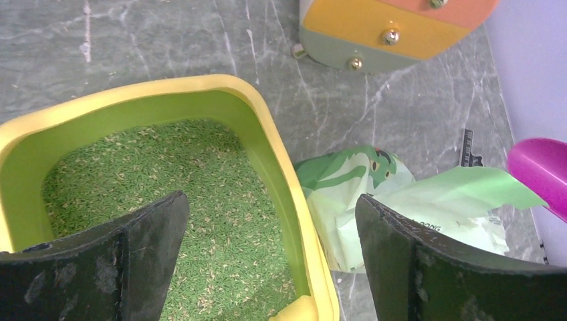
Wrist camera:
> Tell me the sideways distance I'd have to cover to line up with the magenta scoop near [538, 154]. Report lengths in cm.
25.3 cm to the right.
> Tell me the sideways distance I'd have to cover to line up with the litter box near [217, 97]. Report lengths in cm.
6.4 cm to the left.
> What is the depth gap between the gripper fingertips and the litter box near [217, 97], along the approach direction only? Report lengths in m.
0.164 m from the fingertips.
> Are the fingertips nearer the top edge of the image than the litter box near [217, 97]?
No.
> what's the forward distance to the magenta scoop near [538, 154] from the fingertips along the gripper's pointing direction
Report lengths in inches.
Still 4.0 in.
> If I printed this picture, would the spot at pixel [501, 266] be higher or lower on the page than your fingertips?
In the picture, the spot at pixel [501, 266] appears lower than the fingertips.
